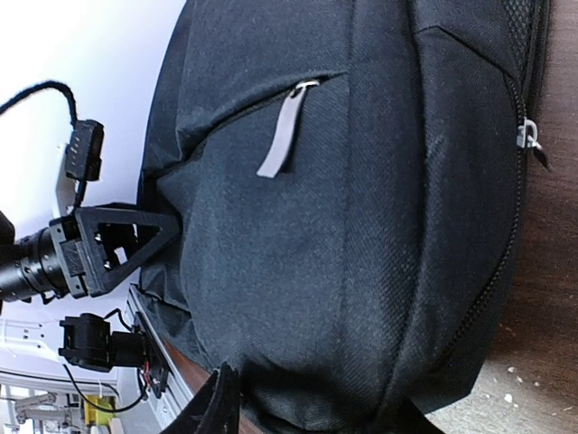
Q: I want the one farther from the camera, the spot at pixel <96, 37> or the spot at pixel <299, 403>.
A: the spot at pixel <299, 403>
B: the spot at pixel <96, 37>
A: B
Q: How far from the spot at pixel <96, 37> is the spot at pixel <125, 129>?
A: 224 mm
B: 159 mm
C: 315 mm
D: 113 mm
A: A
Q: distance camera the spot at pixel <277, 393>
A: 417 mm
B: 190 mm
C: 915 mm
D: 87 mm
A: D
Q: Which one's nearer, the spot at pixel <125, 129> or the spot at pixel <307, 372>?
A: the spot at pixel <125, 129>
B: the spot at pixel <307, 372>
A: B
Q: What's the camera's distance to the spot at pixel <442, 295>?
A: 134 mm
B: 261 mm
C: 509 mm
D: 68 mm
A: D
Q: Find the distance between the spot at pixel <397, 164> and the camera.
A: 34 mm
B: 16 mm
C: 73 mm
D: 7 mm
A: C
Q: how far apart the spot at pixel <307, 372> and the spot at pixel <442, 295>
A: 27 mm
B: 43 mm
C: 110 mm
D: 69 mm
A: B
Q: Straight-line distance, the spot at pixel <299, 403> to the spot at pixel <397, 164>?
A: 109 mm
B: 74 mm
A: B
